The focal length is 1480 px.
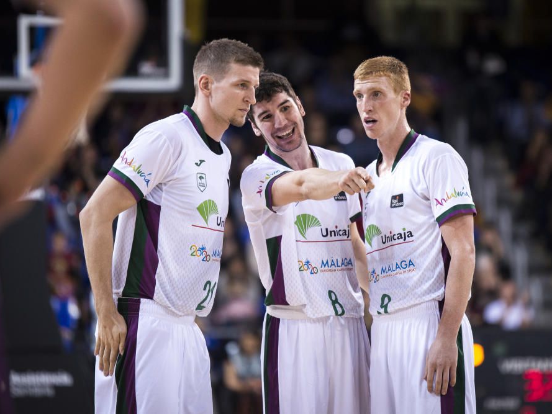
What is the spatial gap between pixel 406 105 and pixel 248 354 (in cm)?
1039

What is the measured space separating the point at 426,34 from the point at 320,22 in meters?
3.02

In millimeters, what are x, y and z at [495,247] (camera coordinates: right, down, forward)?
(3832, 706, 25877)

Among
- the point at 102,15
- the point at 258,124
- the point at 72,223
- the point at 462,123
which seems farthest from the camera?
the point at 462,123

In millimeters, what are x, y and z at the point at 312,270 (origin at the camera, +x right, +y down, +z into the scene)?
(227, 403, 9314)

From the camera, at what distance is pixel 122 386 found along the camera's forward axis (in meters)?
8.01

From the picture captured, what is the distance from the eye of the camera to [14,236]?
1293 centimetres

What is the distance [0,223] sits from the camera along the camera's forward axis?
3060 mm

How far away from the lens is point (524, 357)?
1442cm

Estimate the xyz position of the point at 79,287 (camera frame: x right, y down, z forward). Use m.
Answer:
(-2.74, 1.12, 20.60)

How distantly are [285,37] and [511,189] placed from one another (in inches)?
261

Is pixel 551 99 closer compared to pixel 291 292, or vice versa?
pixel 291 292

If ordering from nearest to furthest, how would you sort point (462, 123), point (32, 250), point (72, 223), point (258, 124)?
point (258, 124)
point (32, 250)
point (72, 223)
point (462, 123)

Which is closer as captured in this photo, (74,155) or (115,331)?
(115,331)

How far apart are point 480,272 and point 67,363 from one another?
1188cm

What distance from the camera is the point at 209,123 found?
9100mm

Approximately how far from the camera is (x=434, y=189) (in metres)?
8.36

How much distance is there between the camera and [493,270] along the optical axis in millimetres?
24078

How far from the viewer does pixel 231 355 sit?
1975cm

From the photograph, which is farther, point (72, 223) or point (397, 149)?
point (72, 223)

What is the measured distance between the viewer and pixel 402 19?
3933cm

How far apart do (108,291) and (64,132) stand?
5.42 meters

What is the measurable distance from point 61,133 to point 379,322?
6400mm
